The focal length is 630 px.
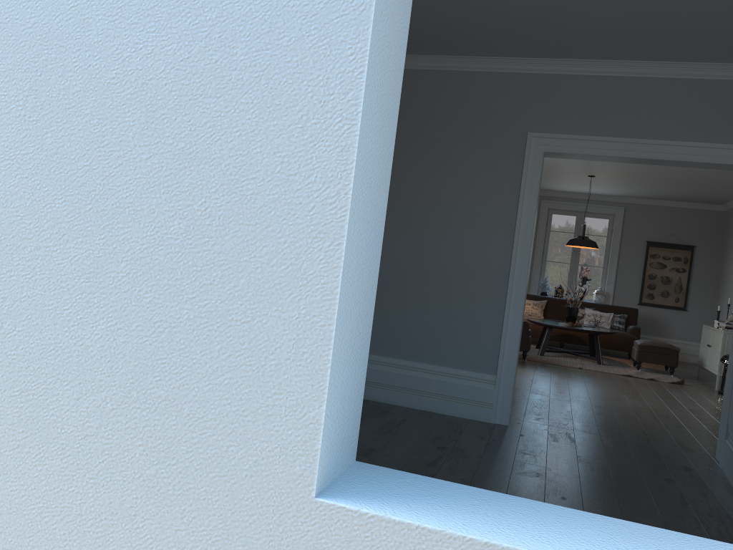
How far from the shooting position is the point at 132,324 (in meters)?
1.03

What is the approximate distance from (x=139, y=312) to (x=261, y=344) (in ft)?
0.73

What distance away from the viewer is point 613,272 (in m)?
11.3

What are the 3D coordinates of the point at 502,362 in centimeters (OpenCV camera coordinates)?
(102, 68, 477)

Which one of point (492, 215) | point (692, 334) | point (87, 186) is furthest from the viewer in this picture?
point (692, 334)

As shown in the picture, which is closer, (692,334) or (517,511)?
(517,511)

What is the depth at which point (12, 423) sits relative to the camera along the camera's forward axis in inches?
43.1

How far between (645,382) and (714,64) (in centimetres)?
468

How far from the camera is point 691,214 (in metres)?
11.0

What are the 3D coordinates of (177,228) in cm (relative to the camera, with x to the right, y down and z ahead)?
(-30, -7, 101)

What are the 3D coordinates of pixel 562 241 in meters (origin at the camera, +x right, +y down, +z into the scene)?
(3.60, -0.53, 11.64)

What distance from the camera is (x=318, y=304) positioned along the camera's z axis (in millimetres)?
938

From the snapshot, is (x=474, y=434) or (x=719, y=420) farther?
(x=719, y=420)

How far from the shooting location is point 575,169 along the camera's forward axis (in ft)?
29.8

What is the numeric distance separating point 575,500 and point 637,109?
281 cm

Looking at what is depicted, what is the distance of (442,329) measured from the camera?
4940mm

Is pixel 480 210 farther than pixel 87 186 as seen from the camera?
Yes

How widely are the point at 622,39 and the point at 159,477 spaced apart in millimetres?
4146

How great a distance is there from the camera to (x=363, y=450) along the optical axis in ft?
12.2

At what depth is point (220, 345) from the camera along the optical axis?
38.7 inches

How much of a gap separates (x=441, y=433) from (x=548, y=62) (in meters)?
2.80

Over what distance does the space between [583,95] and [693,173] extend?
456cm

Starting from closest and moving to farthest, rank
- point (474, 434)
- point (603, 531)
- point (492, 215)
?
1. point (603, 531)
2. point (474, 434)
3. point (492, 215)
